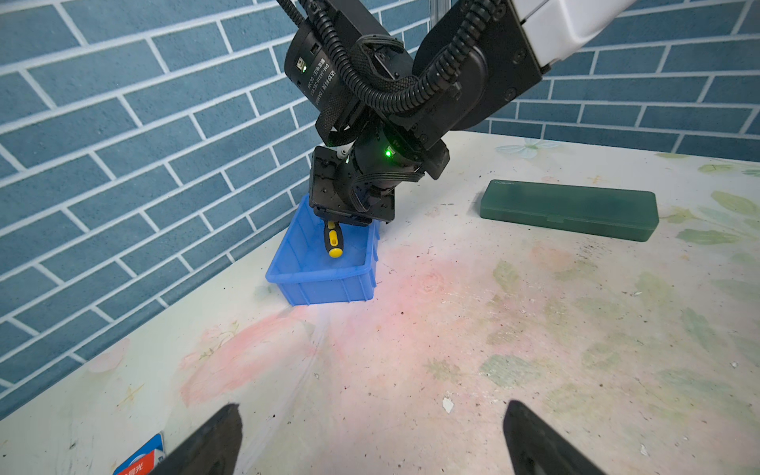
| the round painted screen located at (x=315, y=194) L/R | Not in the image |
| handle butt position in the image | (x=333, y=240) |
